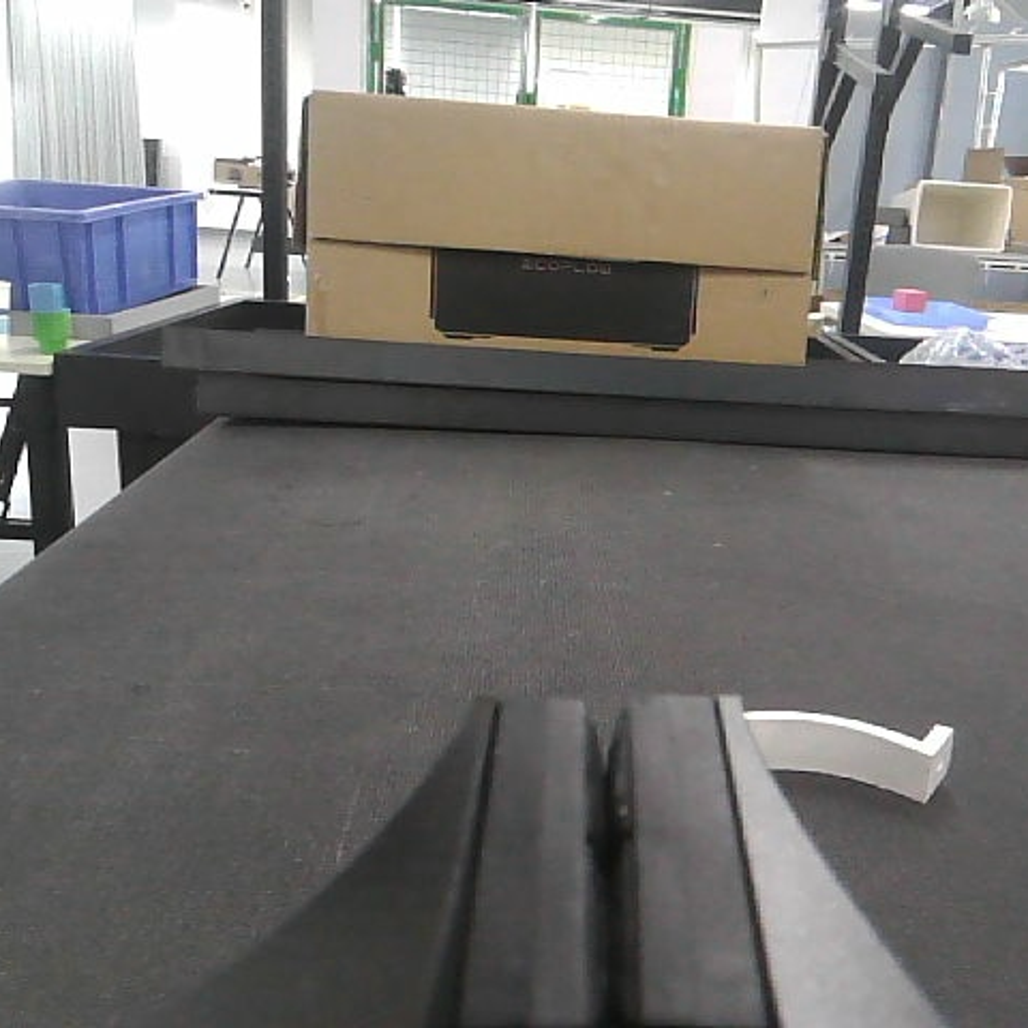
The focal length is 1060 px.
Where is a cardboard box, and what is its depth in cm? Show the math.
Pixel: (470, 223)
Edges: (310, 213), (812, 247)
Apparent size = sqrt((812 - 310)**2 + (247 - 213)**2) = 503 px
Actual size ~ 44.5 cm
Distance from the camera = focal length * actual size / apparent size = 1060 * 44.5 / 503 = 93.8 cm
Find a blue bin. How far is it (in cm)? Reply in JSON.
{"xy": [118, 245], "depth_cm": 150.8}
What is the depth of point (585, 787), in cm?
9.3
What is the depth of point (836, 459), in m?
0.94
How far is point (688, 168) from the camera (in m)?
0.93
